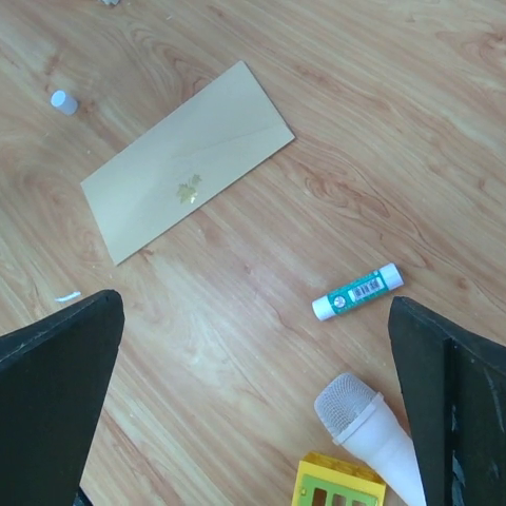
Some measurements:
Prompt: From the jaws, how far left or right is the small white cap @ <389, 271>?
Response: Right by 9.9 centimeters.

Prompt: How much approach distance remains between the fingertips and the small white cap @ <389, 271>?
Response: About 13.5 centimeters.

